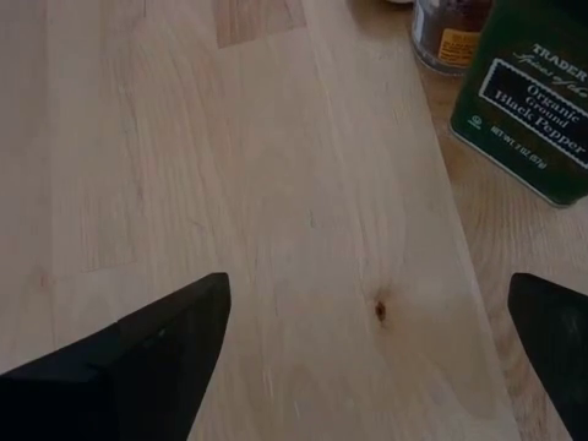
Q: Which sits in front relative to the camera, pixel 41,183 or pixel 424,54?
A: That would be pixel 424,54.
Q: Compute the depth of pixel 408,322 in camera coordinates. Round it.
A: I'd say 14 cm.
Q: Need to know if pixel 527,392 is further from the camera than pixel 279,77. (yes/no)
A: No
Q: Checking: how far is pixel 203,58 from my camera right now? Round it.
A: About 19 cm.
